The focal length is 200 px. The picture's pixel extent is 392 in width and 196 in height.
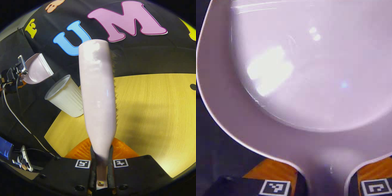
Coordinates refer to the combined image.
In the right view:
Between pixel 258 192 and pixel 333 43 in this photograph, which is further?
pixel 333 43

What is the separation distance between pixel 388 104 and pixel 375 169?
5.9 cm

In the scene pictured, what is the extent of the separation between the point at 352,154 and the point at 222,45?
132 millimetres

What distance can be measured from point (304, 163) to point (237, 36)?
0.120 meters

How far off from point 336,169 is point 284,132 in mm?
48

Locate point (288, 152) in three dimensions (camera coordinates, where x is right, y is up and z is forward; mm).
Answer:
(-4, -40, 121)

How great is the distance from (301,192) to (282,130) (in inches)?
2.28

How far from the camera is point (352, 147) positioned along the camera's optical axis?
0.118m

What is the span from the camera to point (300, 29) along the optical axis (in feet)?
0.440

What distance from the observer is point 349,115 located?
0.137m

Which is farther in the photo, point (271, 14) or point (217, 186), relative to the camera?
point (271, 14)

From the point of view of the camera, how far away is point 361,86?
0.135m

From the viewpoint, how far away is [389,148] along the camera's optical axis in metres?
0.103

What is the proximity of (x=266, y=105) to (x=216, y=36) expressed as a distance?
0.243 feet

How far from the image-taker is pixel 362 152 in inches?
4.35

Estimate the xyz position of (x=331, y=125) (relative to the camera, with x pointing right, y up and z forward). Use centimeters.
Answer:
(2.7, -2.4, 14.0)

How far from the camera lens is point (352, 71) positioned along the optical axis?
5.34 inches

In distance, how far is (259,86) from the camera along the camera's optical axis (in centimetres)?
15.1

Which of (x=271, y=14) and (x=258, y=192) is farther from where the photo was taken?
(x=271, y=14)

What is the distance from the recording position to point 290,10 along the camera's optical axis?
0.130 m

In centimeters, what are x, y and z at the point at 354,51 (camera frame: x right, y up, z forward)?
(4.5, 3.9, 13.2)
